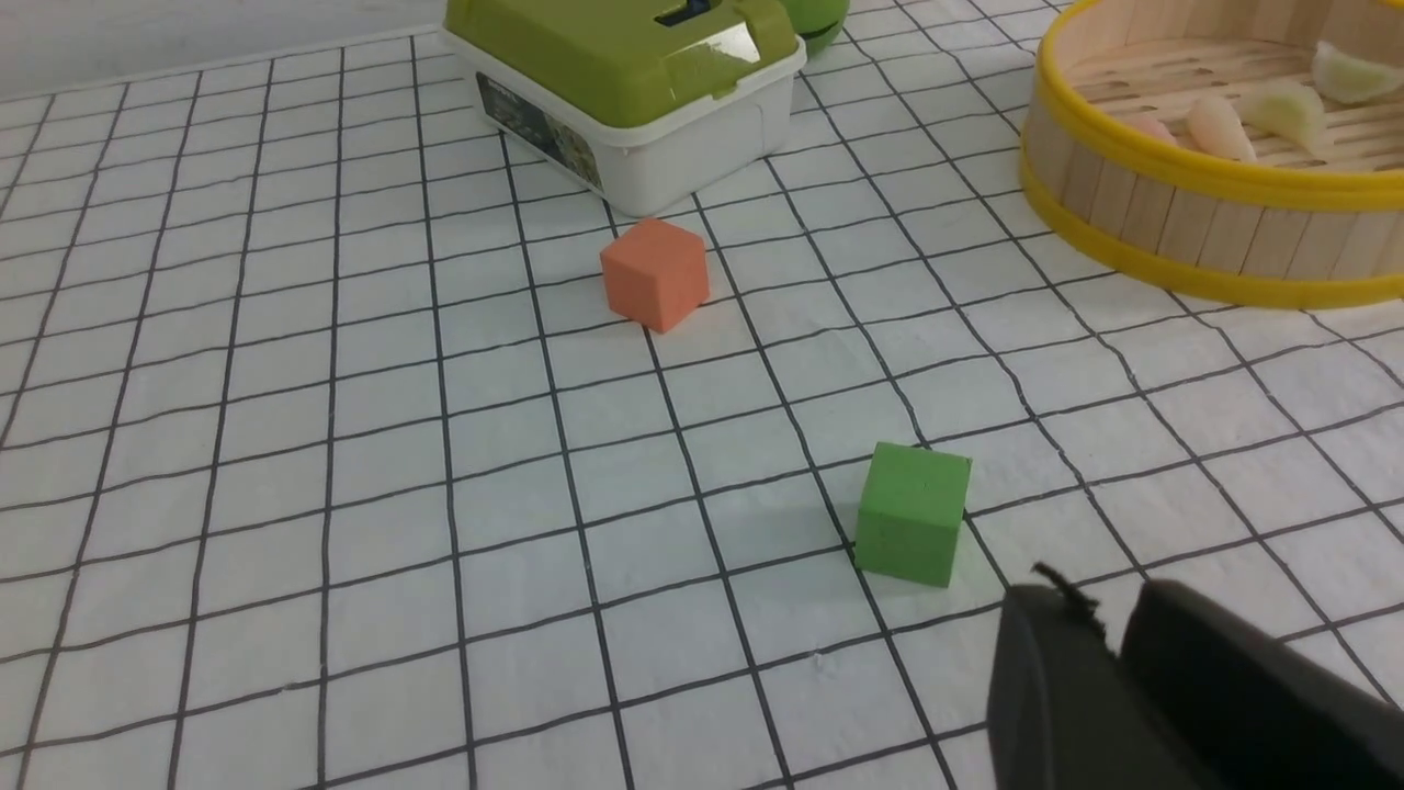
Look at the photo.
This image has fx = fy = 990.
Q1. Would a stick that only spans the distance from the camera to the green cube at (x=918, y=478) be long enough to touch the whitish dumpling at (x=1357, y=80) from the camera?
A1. no

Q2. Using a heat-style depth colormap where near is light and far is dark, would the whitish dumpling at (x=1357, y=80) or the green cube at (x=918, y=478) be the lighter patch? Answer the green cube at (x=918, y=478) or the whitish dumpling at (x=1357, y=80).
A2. the green cube

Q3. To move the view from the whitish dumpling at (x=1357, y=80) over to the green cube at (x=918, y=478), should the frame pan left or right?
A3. left

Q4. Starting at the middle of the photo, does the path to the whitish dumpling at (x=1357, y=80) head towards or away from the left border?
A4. away from

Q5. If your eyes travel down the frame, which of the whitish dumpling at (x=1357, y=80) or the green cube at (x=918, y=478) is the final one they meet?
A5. the green cube

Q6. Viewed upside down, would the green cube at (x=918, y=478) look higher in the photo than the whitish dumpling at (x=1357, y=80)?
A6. yes

